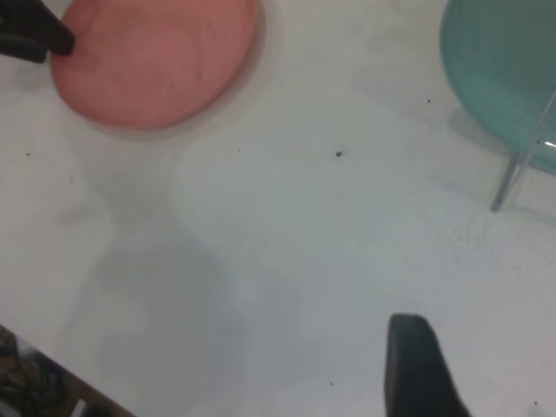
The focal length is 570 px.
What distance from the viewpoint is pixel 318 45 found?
48.7 cm

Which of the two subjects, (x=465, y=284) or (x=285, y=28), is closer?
(x=465, y=284)

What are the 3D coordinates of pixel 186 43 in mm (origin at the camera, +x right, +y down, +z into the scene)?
(-83, -150, 522)

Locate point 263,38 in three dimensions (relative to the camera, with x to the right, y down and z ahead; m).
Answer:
(-0.013, -0.150, 0.506)

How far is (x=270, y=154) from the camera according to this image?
0.459 m

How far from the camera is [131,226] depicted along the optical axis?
1.538ft

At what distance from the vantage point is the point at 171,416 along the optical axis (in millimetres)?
400

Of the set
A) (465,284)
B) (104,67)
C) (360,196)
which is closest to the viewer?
(465,284)

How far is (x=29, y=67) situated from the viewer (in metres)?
0.572

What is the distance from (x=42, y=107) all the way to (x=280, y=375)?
0.346 meters

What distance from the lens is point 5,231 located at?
50.2 centimetres

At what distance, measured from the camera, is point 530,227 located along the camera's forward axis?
1.254 feet

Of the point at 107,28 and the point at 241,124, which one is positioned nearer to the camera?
the point at 241,124

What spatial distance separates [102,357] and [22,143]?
0.228 m

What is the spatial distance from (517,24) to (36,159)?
41.0 cm

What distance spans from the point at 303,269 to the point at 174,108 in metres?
0.189

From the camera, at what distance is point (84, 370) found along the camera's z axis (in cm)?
43.1

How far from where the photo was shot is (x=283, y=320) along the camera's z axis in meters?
0.404

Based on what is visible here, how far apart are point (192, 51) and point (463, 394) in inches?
14.13

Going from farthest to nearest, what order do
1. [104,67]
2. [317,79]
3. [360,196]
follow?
[104,67] → [317,79] → [360,196]

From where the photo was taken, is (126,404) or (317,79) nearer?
(126,404)

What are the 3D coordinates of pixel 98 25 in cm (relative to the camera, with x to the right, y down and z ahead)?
(-17.4, -17.8, 56.0)

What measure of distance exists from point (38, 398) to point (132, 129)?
1.069m
